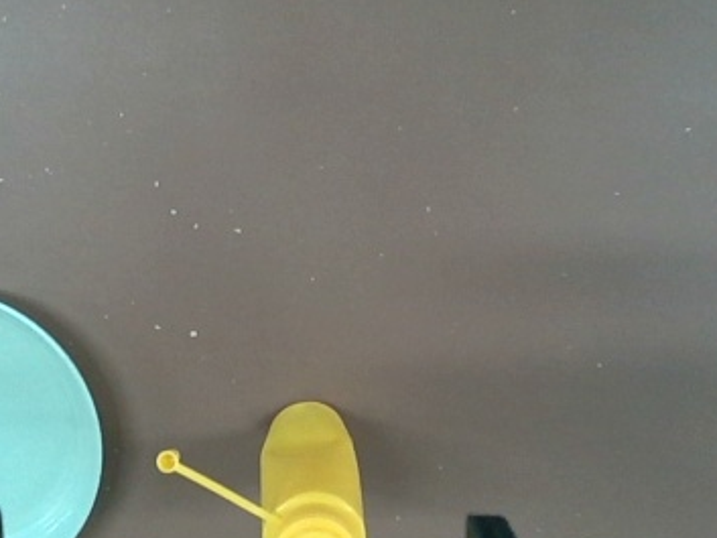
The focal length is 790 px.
> How far away from the viewer does pixel (193, 226) sit?
[A] 477mm
[B] 276mm
[A]
> Where along the depth axis is pixel (63, 13), counting from the camera?
[A] 158mm
[B] 451mm
[C] 224mm
[D] 318mm
[B]
> How far off is pixel (462, 21) from whoever took this picture?
[A] 465mm
[B] 785mm
[C] 1327mm
[D] 2243mm
[A]
> What's the camera depth reading for pixel (86, 415)?
[A] 474mm
[B] 315mm
[A]
